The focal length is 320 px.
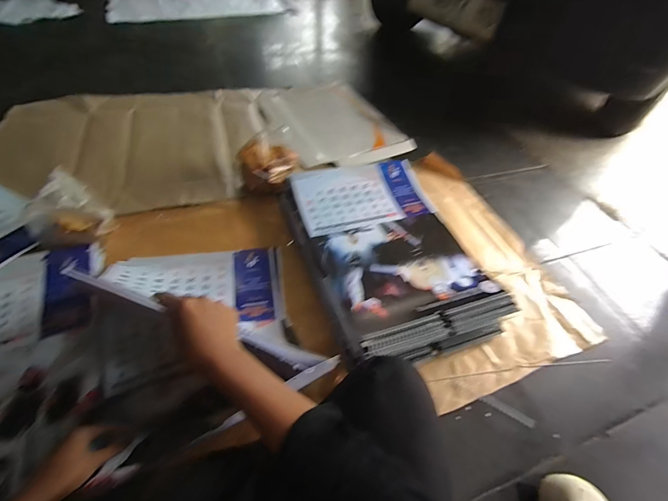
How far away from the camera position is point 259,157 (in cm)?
95.8

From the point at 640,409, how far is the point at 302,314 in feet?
2.472

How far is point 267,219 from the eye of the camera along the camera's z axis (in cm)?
97.8

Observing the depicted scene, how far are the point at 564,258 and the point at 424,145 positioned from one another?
2.152ft

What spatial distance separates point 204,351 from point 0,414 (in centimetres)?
48.9

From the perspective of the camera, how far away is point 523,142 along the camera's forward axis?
1.326 m

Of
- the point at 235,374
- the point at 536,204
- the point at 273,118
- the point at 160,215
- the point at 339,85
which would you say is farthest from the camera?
the point at 339,85

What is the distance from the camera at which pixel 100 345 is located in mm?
662

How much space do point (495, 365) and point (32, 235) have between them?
3.669ft

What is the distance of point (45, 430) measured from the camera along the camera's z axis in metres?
0.550

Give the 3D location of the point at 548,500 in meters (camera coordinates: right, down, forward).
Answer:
(0.368, 0.429, 0.555)

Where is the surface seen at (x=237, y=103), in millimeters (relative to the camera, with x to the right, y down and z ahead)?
(-400, -606, 1336)

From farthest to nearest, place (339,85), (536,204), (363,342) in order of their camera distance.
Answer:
1. (339,85)
2. (536,204)
3. (363,342)

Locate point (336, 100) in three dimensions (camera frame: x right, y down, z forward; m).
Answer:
(0.011, -0.691, 1.482)

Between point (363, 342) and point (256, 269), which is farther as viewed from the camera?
point (256, 269)

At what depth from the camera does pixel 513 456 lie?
61.8 cm

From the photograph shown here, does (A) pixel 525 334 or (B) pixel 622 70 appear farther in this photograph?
(B) pixel 622 70

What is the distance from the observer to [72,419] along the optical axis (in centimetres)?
57.5

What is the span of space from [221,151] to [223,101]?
31.7 centimetres

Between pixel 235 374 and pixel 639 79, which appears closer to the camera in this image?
pixel 235 374

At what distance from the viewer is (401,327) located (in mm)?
661

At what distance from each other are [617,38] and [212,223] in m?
1.644

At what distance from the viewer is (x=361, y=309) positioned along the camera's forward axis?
70.1cm
